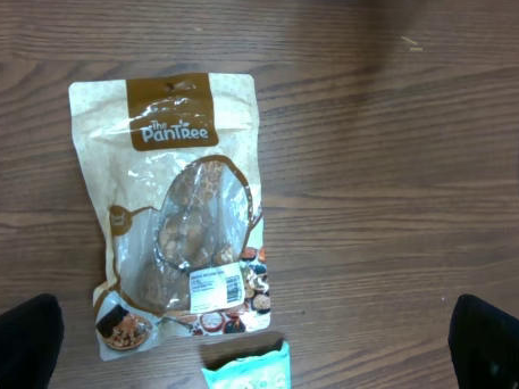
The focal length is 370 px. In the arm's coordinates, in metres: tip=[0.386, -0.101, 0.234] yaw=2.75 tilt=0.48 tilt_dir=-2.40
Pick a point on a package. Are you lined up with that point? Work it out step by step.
Package: pixel (166, 129)
Spot straight below the gripper: (193, 218)
Gap right in the image ~ -0.023 m
Gap up in the image ~ 0.073 m
Image right, in the arm's axes = (cos(yaw), sin(yaw)) = (cos(2.75), sin(2.75)) = (-0.924, 0.382)
Image up, in the arm's axes = (-sin(yaw), cos(yaw)) = (-0.382, -0.924)
Move = gap right * image right + gap up * image up = -0.023 * (-0.924, 0.382) + 0.073 * (-0.382, -0.924) = (-0.007, -0.076) m
Goal = tip + move = (0.386, -0.101) + (-0.007, -0.076) = (0.379, -0.177) m
Length of the move = sqrt((-0.007)**2 + (-0.076)**2) = 0.076 m
Lined up (within 0.02 m)? 0.076 >= 0.02, so no
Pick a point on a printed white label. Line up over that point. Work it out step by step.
Printed white label: pixel (217, 282)
Spot straight below the gripper: (193, 218)
Gap right in the image ~ 0.020 m
Gap up in the image ~ -0.056 m
Image right, in the arm's axes = (cos(yaw), sin(yaw)) = (cos(2.75), sin(2.75)) = (-0.924, 0.382)
Image up, in the arm's axes = (-sin(yaw), cos(yaw)) = (-0.382, -0.924)
Move = gap right * image right + gap up * image up = 0.020 * (-0.924, 0.382) + (-0.056) * (-0.382, -0.924) = (0.003, 0.059) m
Goal = tip + move = (0.386, -0.101) + (0.003, 0.059) = (0.389, -0.042) m
Length of the move = sqrt(0.003**2 + 0.059**2) = 0.059 m
Lined up already (within 0.02 m)? 0.059 >= 0.02, so no
